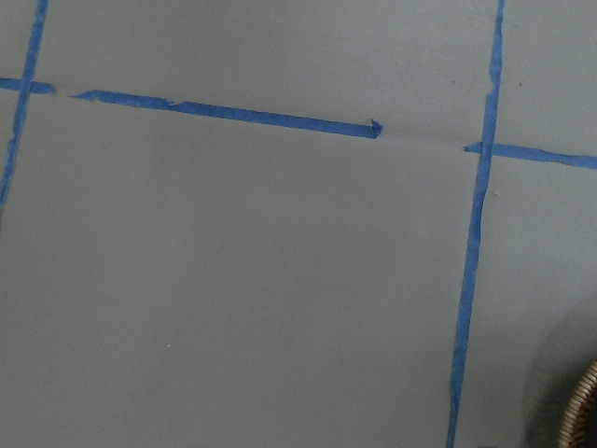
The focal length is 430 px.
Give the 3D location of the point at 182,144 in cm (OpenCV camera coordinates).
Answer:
(-9.9, -6.6, 36.3)

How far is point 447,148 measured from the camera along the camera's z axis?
355mm

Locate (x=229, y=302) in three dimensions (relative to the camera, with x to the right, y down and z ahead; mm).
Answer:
(-57, 66, 352)

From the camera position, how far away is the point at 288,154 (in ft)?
1.179

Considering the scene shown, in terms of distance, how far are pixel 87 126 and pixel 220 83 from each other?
0.119 m

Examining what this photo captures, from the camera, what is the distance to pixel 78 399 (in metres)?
0.351

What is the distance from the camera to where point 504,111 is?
0.356 m

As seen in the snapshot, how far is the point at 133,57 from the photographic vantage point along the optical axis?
0.370 m

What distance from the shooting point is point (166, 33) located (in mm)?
370

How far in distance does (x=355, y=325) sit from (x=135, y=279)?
18.4 centimetres

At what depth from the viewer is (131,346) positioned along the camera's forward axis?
1.156 feet

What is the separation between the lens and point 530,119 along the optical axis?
1.162ft

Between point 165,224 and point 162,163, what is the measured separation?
0.051m

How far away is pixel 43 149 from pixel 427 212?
32.7 centimetres

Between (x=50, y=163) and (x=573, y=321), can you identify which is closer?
(x=573, y=321)

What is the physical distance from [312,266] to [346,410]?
11.7 cm

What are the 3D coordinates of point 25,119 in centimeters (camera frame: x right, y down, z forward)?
(-23.5, -8.9, 36.9)

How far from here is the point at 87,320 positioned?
35.5 cm

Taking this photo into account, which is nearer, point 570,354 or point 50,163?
point 570,354

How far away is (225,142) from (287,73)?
7.9 cm
